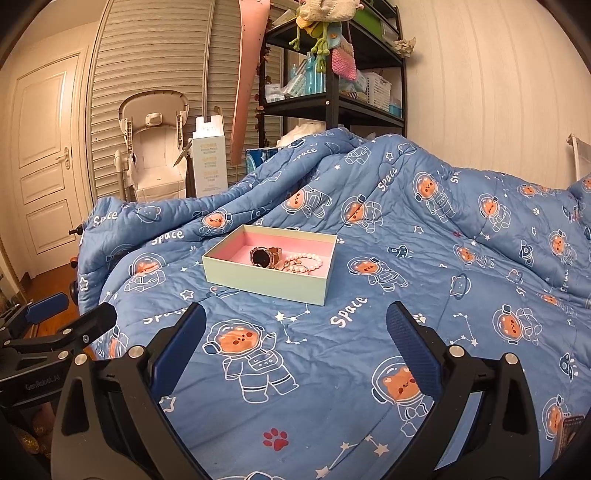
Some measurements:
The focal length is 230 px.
Operator: Which sits in front relative to the camera, the tall white carton at (211, 163) or the blue space-bear quilt at (406, 229)?
Robot: the blue space-bear quilt
Operator: Give the depth of the cream baby seat at (155, 148) relative to the camera. Give it in m. Roughly is fine.
Robot: around 1.21 m
Operator: what depth is the dark-faced wristwatch at (261, 257) at
Give it in m. Roughly is fine.
Robot: around 0.40 m
Operator: Which one is less deep in the scene, the mint-green box at (266, 284) or the spot at pixel (406, 92)?
Robot: the mint-green box at (266, 284)
Operator: How far back from the lens is the spot at pixel (227, 348) (m)? Roughly is fine.
Robot: around 0.23 m
